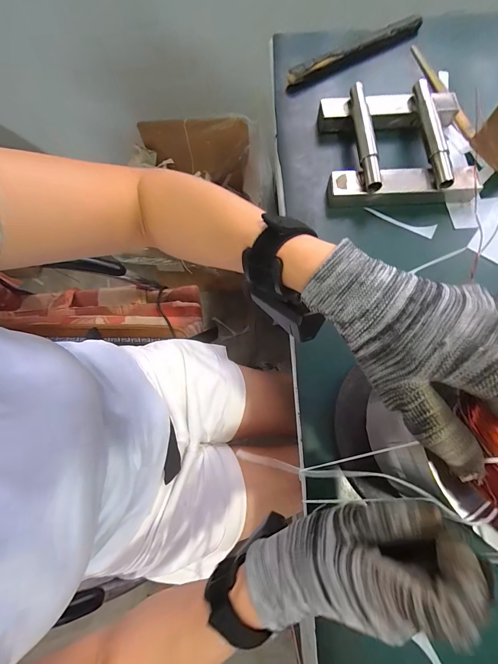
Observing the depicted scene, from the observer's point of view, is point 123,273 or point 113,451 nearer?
point 113,451

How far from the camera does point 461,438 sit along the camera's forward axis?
154 millimetres

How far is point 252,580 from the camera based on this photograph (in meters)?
0.22

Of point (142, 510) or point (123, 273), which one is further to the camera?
point (123, 273)

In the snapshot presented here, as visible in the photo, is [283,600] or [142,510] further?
[142,510]

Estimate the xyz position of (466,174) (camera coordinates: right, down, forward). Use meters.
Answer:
(0.292, -0.211, 0.398)

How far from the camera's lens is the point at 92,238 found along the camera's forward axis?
245 millimetres

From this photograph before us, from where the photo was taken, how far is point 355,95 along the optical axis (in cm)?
42.1

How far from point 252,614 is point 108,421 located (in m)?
0.22

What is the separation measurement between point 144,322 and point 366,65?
0.60m

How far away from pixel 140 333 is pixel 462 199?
0.56m

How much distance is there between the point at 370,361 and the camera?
0.17m

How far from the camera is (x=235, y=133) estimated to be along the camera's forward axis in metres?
0.89

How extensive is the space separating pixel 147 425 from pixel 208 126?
86.6cm

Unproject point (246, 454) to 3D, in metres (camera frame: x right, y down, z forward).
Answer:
(-0.003, 0.147, 0.356)

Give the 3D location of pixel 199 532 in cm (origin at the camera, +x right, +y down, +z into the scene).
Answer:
(-7.2, 29.4, 43.6)

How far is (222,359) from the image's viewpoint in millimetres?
566

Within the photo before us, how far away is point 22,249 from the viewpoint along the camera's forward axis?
22.0 cm

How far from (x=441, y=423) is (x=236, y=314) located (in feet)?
3.07

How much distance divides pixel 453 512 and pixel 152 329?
515 mm

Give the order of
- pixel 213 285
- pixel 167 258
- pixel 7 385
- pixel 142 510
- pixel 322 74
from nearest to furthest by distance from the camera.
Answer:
pixel 7 385 < pixel 142 510 < pixel 322 74 < pixel 167 258 < pixel 213 285

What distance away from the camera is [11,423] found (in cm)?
19.0

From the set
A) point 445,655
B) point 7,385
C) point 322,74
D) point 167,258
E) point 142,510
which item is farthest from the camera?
point 167,258
